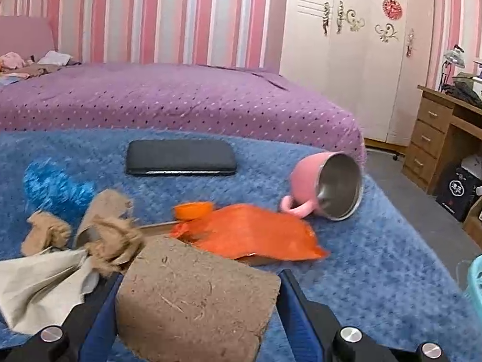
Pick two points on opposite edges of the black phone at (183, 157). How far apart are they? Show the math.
Physical span ≈ 15.5 cm
Endpoints: (125, 157), (235, 157)
Span in the image = 235 − 125 = 110 px
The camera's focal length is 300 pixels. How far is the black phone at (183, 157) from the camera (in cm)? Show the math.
Distance from the camera = focal length × physical span ÷ span in the image = 300 × 15.5 ÷ 110 = 42.3 cm
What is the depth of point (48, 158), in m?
0.402
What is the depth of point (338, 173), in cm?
33.8
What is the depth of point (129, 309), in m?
0.097
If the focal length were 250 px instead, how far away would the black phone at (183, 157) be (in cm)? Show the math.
Distance from the camera = focal length × physical span ÷ span in the image = 250 × 15.5 ÷ 110 = 35.2 cm
